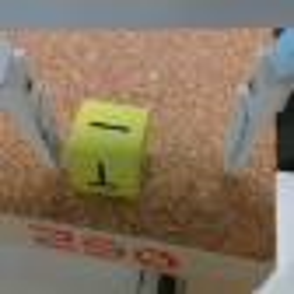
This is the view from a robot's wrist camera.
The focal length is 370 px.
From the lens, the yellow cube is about 6.6 inches away.
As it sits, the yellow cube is 1.4 inches tall.
